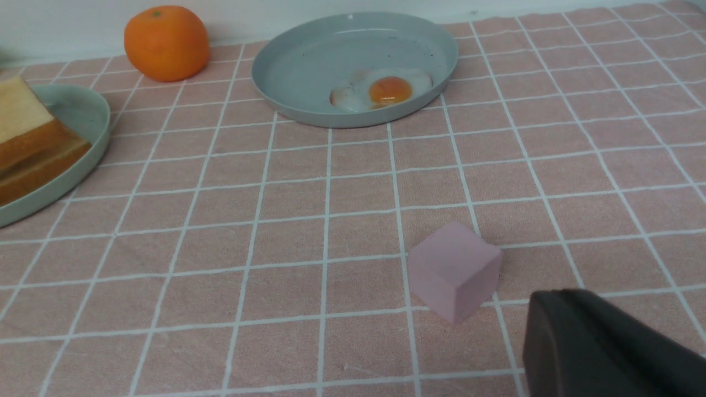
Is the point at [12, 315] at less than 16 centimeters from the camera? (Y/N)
N
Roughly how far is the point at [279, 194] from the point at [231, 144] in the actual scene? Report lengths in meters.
Approximately 0.082 meters.
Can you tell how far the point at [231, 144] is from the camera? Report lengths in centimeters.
Estimated at 41.0 centimeters.
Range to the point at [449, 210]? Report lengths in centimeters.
I'd say 33.0 centimeters.
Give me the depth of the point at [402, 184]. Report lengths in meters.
0.353 meters from the camera.
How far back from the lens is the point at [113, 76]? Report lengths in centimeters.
Looks like 51.8 centimeters.
